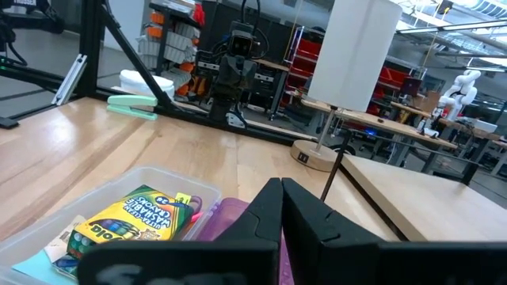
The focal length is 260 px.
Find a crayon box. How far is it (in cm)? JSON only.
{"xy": [148, 216], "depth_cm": 27.1}
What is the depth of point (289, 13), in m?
4.499
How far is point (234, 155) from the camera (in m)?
0.609
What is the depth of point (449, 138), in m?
3.009
